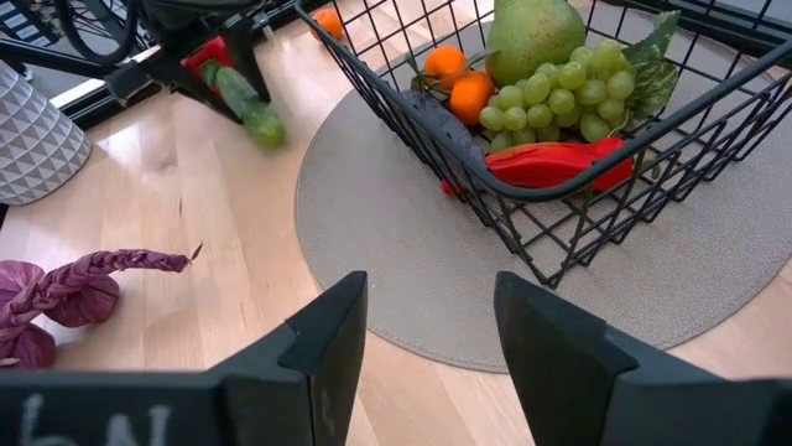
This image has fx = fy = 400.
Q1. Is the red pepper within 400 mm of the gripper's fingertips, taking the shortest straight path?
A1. Yep.

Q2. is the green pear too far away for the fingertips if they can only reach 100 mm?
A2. Yep.

